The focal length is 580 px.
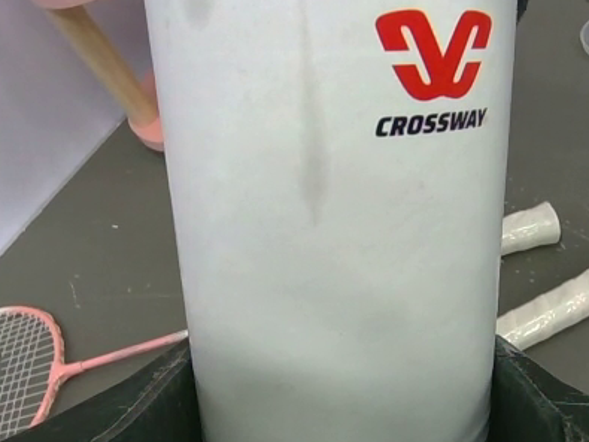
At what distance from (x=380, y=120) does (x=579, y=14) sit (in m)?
0.553

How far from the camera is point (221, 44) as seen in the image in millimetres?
87

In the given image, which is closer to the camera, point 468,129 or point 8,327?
point 468,129

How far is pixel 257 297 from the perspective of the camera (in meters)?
0.095

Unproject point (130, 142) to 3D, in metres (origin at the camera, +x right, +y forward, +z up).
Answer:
(-0.184, 0.687, 0.087)

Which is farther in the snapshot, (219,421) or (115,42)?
(115,42)

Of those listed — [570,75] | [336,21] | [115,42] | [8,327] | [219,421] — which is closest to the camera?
[336,21]

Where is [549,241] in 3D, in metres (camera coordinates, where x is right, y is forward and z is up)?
(0.180, 0.397, -0.014)

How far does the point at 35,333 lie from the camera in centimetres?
54.2

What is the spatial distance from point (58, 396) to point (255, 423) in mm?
445

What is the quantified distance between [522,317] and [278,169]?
1.040 ft

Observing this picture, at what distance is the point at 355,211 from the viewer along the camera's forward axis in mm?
88

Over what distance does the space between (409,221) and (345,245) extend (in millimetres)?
11

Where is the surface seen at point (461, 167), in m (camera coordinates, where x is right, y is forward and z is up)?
(0.027, 0.092, 0.008)

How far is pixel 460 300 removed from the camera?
0.097 metres

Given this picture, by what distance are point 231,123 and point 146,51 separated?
725mm

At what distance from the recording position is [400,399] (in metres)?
0.096

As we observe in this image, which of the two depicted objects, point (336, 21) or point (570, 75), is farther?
point (570, 75)

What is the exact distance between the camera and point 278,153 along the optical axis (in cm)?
8.7

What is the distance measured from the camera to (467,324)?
0.100 metres

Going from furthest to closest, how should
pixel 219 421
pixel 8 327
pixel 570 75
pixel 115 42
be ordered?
pixel 115 42, pixel 8 327, pixel 570 75, pixel 219 421

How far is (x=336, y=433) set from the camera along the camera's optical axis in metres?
0.097

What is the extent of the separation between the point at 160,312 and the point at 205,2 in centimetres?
44.8
